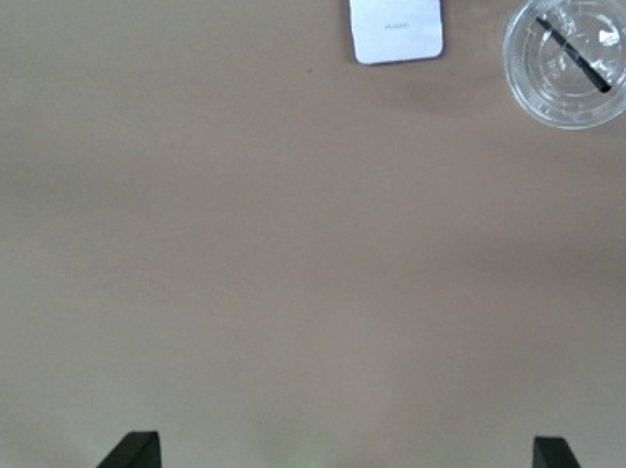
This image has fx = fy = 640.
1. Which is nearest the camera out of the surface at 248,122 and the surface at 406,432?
the surface at 248,122
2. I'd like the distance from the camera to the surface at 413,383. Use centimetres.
67.9 cm
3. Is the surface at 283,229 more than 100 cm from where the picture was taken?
no
